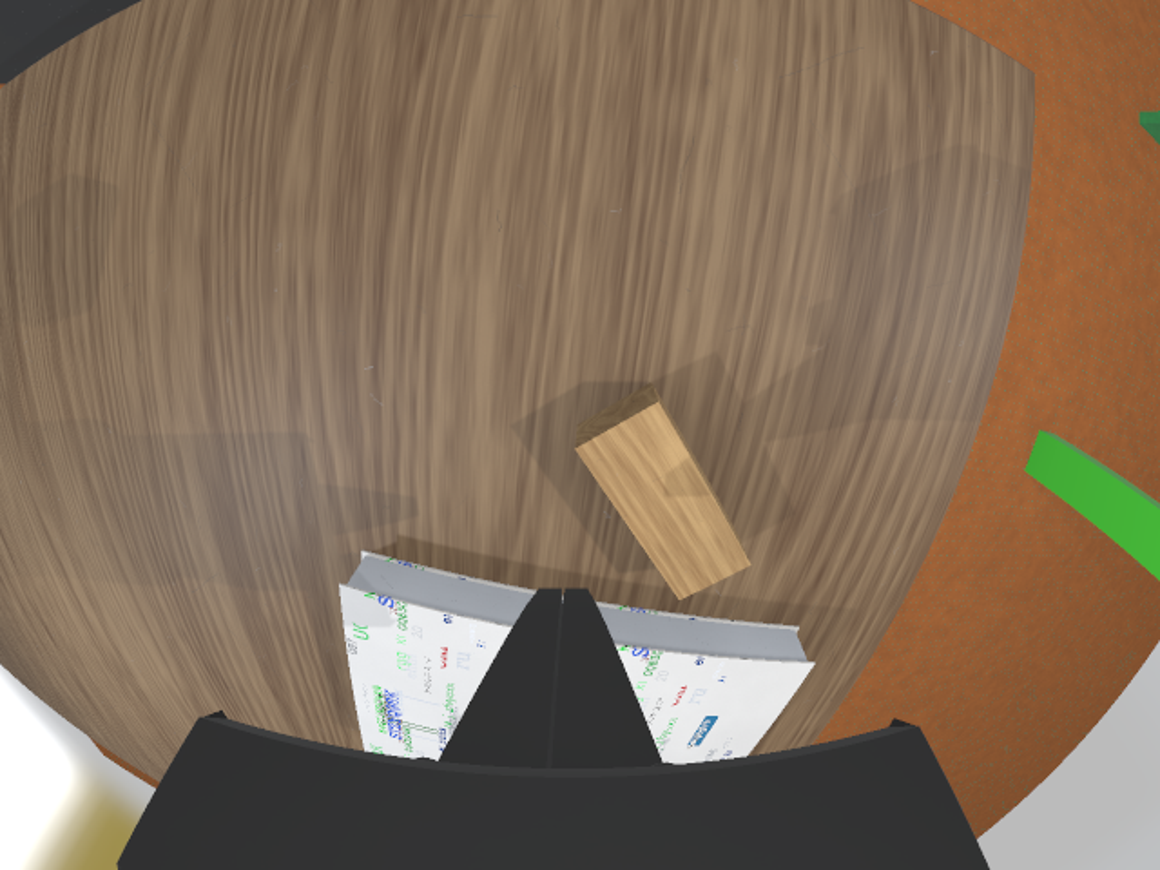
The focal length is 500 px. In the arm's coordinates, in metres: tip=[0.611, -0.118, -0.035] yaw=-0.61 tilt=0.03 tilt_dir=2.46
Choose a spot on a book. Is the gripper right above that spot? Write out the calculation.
Book: pixel (463, 622)
Spot straight below the gripper: (572, 498)
Error right in the image: about -0.041 m
Error up in the image: about -0.039 m
Image right, in the arm's axes = (cos(yaw), sin(yaw)) = (cos(-0.61), sin(-0.61)) = (0.820, -0.573)
Image up, in the arm's axes = (-sin(yaw), cos(yaw)) = (0.573, 0.820)
Move = error right * image right + error up * image up = -0.041 * (0.820, -0.573) + (-0.039) * (0.573, 0.820) = (-0.056, -0.008) m
Target = tip + move = (0.611, -0.118) + (-0.056, -0.008) = (0.555, -0.126) m
Distance to move = sqrt((-0.056)^2 + (-0.008)^2) = 0.057 m
Lined up (within 0.02 m)? 0.057 >= 0.02, so no
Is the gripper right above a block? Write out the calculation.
Block: pixel (660, 492)
Spot straight below the gripper: (572, 498)
Error right in the image: about 0.028 m
Error up in the image: about 0.014 m
Image right, in the arm's axes = (cos(yaw), sin(yaw)) = (cos(-0.61), sin(-0.61)) = (0.820, -0.573)
Image up, in the arm's axes = (-sin(yaw), cos(yaw)) = (0.573, 0.820)
Move = error right * image right + error up * image up = 0.028 * (0.820, -0.573) + 0.014 * (0.573, 0.820) = (0.031, -0.005) m
Target = tip + move = (0.611, -0.118) + (0.031, -0.005) = (0.642, -0.123) m
Distance to move = sqrt(0.031^2 + (-0.005)^2) = 0.031 m
Lined up (within 0.02 m)? 0.031 >= 0.02, so no
